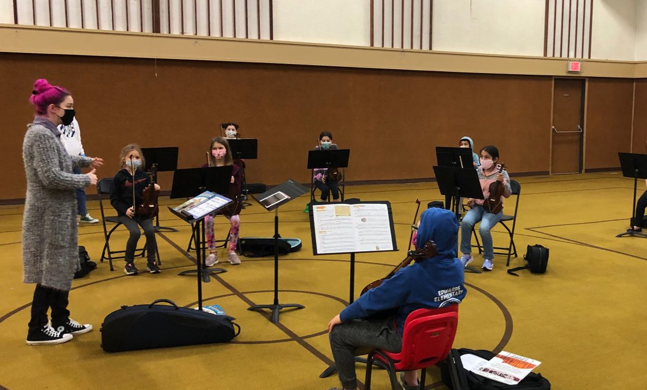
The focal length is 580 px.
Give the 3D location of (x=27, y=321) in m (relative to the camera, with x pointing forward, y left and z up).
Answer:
(4.90, 2.52, -1.08)

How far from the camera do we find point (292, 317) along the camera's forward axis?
16.4 feet

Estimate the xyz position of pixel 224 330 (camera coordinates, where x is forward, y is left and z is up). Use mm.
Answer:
(4395, 756, -1033)

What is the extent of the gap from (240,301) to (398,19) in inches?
415

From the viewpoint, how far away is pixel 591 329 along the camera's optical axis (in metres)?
4.68

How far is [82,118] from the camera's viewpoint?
11.4 meters

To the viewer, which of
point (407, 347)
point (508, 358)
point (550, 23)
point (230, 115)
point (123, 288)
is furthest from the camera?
point (550, 23)

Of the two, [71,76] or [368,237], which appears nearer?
[368,237]

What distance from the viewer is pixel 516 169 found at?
52.5 ft

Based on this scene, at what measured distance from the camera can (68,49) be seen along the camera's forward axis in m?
11.0

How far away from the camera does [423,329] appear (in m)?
2.96

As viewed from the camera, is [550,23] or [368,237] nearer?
[368,237]

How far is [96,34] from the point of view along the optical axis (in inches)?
438

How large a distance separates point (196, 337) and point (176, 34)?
29.3ft

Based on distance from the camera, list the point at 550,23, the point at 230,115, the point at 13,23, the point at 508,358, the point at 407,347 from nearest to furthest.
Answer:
the point at 407,347, the point at 508,358, the point at 13,23, the point at 230,115, the point at 550,23

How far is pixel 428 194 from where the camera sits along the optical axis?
41.7 ft

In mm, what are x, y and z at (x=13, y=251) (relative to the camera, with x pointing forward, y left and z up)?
(7434, 4004, -732)

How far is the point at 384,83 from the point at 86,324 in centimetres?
1057

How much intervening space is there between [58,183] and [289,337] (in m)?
2.05

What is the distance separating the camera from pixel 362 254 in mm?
7195

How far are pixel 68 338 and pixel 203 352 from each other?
3.68 ft

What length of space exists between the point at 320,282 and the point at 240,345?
69.6 inches

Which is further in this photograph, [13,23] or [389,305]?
[13,23]
